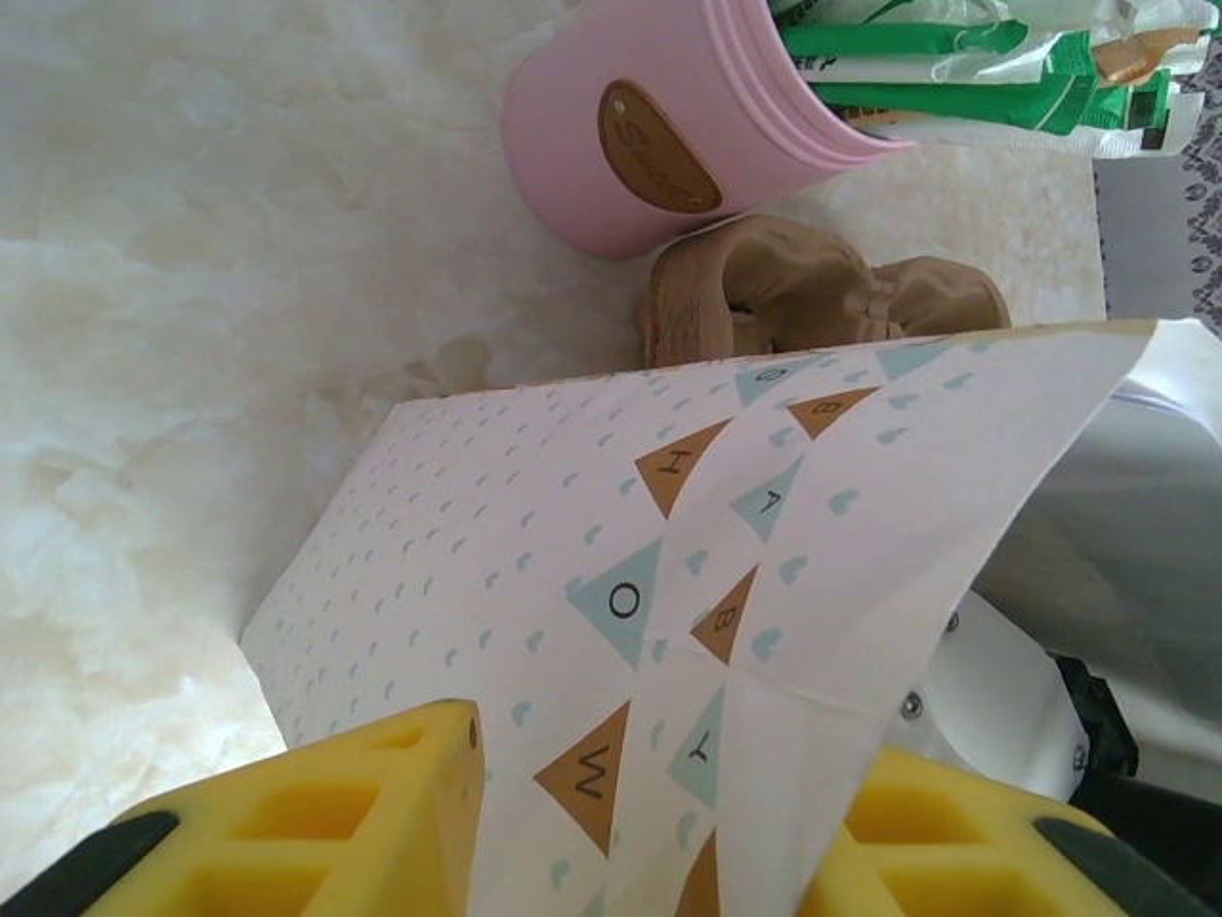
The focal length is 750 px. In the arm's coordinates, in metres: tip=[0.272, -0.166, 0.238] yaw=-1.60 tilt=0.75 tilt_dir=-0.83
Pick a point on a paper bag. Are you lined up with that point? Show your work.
Paper bag: at (535, 572)
Where the gripper would land if lowered straight down: (604, 739)
Gap right in the picture ~ 0.011 m, ignoring height (the point only appears left of the landing spot because of the viewpoint)
Gap up in the picture ~ 0.017 m
Picture right, in the arm's axes = (cos(yaw), sin(yaw)) = (cos(-1.60), sin(-1.60)) = (-0.029, -1.000)
Picture up, in the arm's axes = (-sin(yaw), cos(yaw)) = (1.000, -0.029)
Move = gap right * picture right + gap up * picture up = 0.011 * (-0.029, -1.000) + 0.017 * (1.000, -0.029) = (0.017, -0.011) m
Goal = tip + move = (0.272, -0.166) + (0.017, -0.011) = (0.289, -0.177) m
Length of the move = sqrt(0.017**2 + (-0.011)**2) = 0.02025 m
Lined up (within 0.02 m)? 0.02025 >= 0.02, so no
